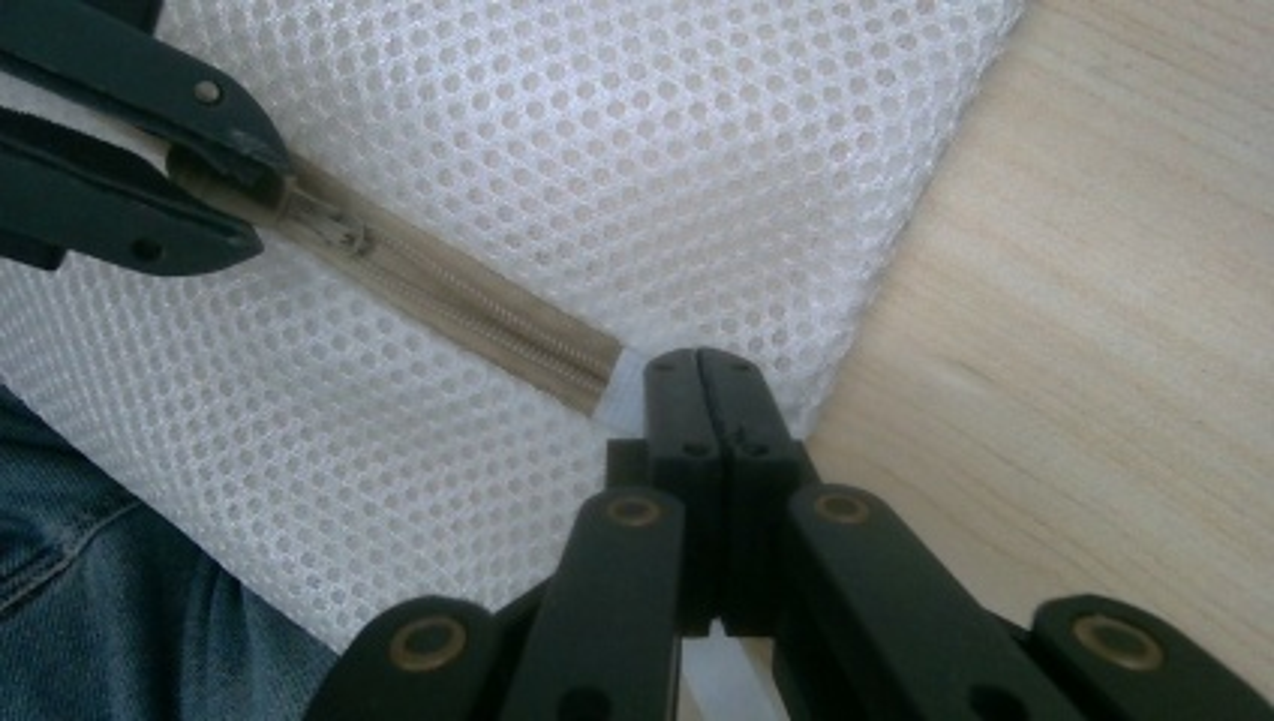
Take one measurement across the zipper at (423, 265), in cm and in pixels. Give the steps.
Physical span ≈ 1.6 cm
Edges: (397, 311), (439, 238)
Apparent span = √((439 - 397)² + (311 - 238)²) = 84 px
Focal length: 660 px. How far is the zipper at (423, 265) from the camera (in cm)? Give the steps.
Depth = focal length · physical span / apparent span = 660 · 1.6 / 84 = 12.6 cm
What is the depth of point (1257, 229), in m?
0.096
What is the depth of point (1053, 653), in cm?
5.1
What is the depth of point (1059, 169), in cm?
10.0
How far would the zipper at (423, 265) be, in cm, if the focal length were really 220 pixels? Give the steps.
Depth = focal length · physical span / apparent span = 220 · 1.6 / 84 = 4.2 cm
